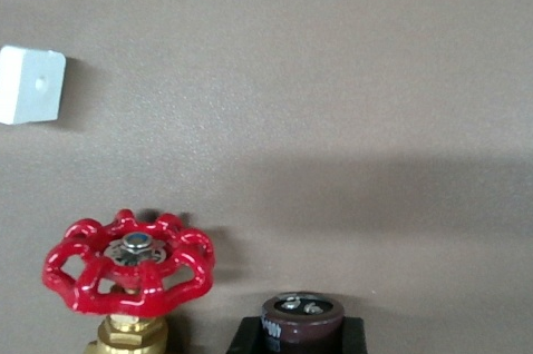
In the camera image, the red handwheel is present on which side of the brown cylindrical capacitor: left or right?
Left

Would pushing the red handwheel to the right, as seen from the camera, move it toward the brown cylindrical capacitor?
Yes

